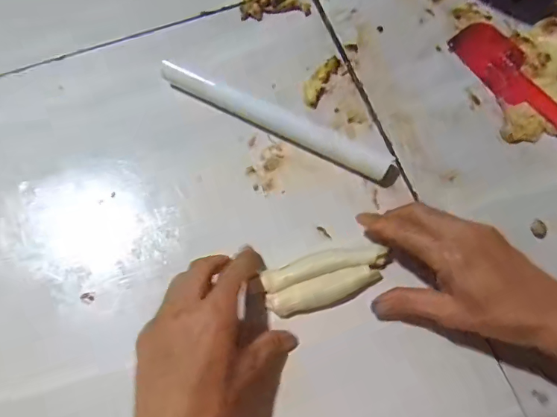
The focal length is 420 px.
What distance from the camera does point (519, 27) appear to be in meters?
0.453

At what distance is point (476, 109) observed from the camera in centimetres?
42.5

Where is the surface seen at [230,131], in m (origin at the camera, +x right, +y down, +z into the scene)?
(-0.054, -0.086, 0.465)

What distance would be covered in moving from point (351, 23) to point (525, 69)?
7.05 inches

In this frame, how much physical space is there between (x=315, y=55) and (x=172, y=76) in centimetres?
14.6

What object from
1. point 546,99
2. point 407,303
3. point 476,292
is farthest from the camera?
point 546,99

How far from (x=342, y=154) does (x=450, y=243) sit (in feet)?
0.431

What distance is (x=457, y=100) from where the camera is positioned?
42.4 cm

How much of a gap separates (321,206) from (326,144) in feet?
0.328

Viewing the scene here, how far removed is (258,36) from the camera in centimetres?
43.8

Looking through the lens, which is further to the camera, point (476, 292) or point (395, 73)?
point (395, 73)

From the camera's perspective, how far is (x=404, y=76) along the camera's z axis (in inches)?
16.95

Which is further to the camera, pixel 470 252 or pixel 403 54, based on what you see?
pixel 403 54

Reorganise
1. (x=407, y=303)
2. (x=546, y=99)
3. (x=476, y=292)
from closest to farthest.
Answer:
(x=476, y=292), (x=407, y=303), (x=546, y=99)

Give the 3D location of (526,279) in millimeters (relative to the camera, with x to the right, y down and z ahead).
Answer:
(170, 49, 290)

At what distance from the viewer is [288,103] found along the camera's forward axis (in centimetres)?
41.4

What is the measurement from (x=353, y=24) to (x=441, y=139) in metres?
0.153

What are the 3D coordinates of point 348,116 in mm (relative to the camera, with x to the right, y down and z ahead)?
(70, -92, 420)

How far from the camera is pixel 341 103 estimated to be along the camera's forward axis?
1.394ft

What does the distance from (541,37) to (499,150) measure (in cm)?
13.1

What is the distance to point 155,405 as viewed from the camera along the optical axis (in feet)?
0.879

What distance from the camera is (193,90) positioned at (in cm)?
40.4
